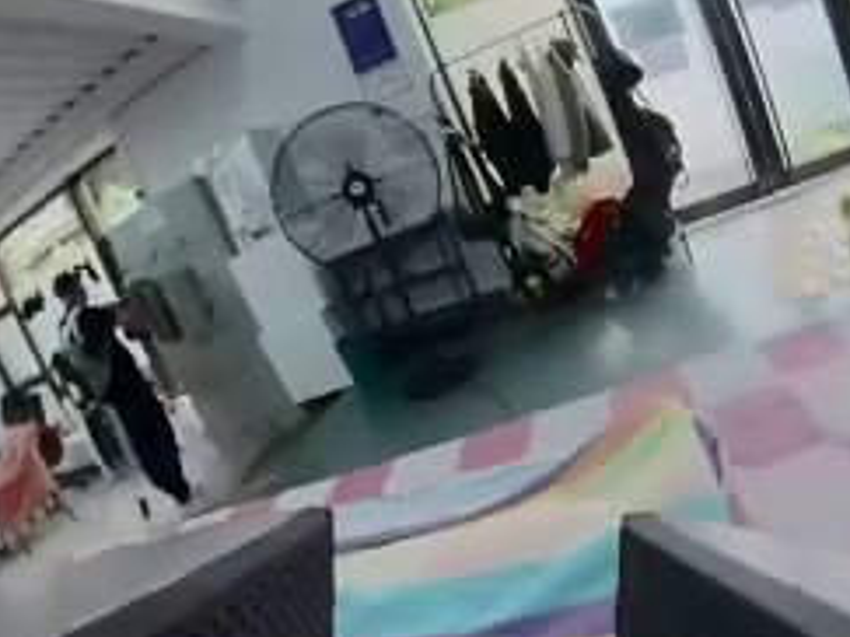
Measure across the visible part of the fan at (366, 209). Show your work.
Real span ≈ 127.4 cm
Edges: (323, 109), (420, 334)
Apparent span = sqrt((420 - 323)^2 + (334 - 109)^2) = 245 px
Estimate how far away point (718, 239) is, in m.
2.878
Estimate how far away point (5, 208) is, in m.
3.755
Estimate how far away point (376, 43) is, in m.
3.020
